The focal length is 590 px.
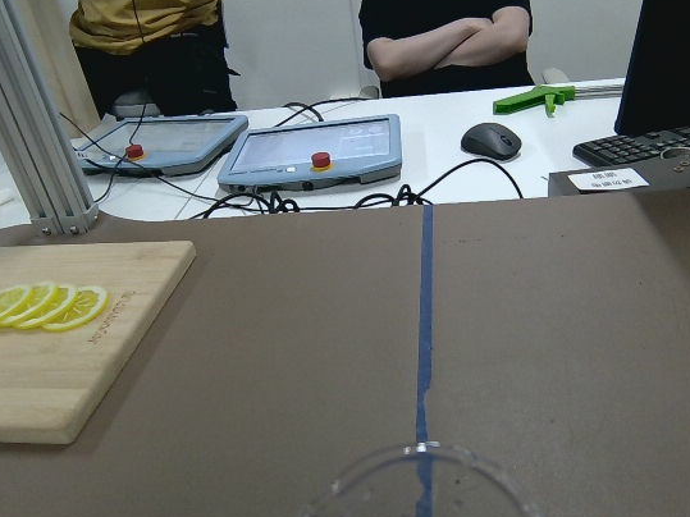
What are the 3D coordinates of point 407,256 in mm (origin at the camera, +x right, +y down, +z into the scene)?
(59, -2, 552)

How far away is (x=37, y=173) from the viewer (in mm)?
625

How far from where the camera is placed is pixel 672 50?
573 mm

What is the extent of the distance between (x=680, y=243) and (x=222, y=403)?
40.8 cm

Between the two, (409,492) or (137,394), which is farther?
(137,394)

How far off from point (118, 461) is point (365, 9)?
153.5cm

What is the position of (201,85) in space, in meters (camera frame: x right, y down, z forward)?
(-0.363, -0.440, 1.516)

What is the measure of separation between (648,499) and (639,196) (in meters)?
0.357

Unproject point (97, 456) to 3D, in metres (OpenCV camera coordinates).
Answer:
(-0.163, 0.131, 0.399)

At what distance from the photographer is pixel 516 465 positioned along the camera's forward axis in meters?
0.347

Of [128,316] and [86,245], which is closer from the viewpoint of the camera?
[128,316]

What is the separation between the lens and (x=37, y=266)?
1.936 feet

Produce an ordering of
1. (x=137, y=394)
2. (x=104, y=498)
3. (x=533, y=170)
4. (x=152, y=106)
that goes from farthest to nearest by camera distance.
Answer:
1. (x=152, y=106)
2. (x=533, y=170)
3. (x=137, y=394)
4. (x=104, y=498)

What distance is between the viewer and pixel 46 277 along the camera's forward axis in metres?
0.571

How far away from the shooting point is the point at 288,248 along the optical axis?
59.2 centimetres

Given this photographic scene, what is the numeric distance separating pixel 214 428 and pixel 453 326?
0.628 feet

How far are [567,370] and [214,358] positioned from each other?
10.35 inches

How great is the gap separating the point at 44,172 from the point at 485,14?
130.2 cm

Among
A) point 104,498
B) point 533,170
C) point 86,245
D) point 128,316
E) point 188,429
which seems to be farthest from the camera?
point 533,170

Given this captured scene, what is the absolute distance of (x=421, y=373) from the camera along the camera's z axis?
1.381 ft

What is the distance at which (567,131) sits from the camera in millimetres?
997

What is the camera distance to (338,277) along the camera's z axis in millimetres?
539
